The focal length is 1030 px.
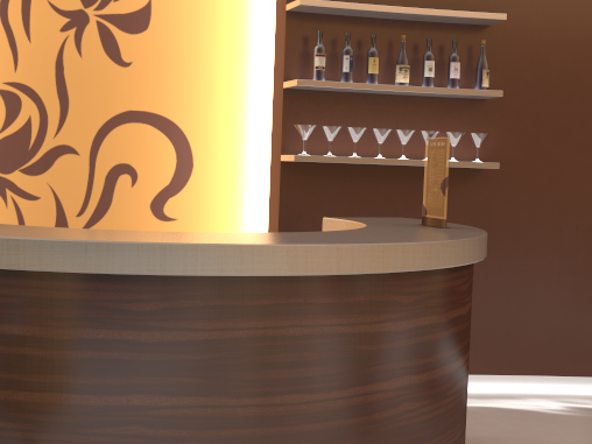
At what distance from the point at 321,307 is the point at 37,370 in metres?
0.92

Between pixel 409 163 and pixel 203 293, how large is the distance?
298 centimetres

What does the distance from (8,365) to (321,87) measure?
3125 millimetres

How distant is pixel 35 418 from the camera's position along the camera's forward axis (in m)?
3.19

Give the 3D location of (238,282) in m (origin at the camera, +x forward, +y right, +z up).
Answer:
(3.24, -0.18, -0.19)

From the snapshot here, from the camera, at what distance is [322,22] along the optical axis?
605 centimetres

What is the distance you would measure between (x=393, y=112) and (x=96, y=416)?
3480 millimetres

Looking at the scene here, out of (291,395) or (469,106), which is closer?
(291,395)

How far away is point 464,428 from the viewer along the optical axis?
4.24 metres

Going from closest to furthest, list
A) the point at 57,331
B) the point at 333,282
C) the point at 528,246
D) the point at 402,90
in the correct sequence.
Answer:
the point at 57,331, the point at 333,282, the point at 402,90, the point at 528,246

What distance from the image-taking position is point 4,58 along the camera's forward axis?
6.02m

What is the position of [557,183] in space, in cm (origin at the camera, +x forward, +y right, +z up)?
(639, 161, 24)

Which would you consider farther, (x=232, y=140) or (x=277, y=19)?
(x=232, y=140)

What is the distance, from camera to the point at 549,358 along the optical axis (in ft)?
21.2

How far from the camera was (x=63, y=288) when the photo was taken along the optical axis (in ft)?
10.4

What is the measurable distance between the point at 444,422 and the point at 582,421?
2103mm

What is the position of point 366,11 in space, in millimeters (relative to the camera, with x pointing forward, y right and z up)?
(5889, 400, 1199)

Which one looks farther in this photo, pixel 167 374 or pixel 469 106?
pixel 469 106

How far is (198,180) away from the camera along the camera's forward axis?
21.7 ft

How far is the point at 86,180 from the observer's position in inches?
247

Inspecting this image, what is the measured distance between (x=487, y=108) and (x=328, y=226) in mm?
1758

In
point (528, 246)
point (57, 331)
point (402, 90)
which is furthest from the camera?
point (528, 246)

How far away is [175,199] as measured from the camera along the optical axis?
655 centimetres
